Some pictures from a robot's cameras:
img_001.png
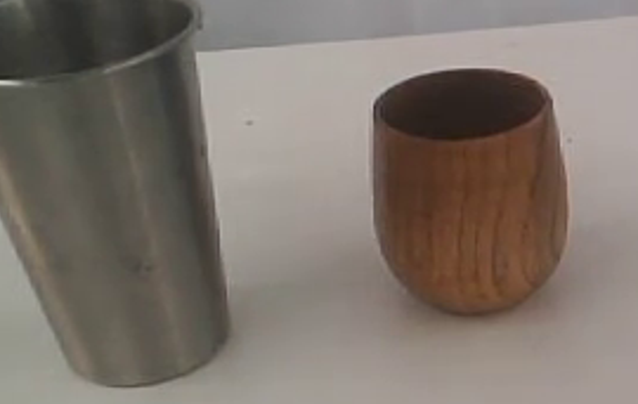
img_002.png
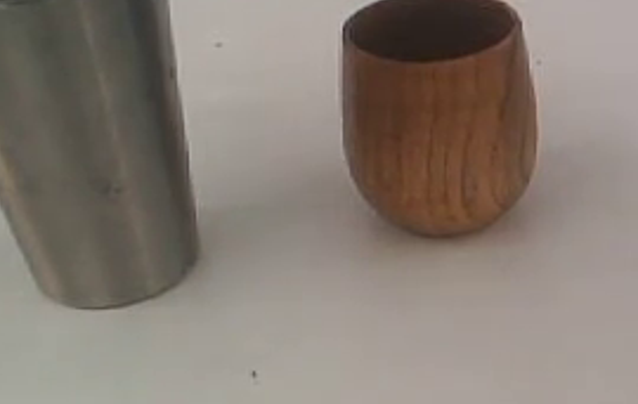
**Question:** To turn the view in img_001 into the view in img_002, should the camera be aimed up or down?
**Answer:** down

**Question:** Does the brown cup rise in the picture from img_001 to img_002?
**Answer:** yes

